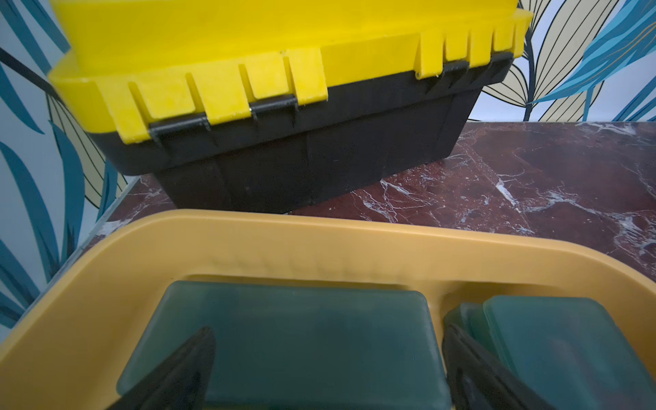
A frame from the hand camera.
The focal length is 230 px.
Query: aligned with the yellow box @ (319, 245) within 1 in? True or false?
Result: True.
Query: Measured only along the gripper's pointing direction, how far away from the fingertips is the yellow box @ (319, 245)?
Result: Approximately 3.0 in.
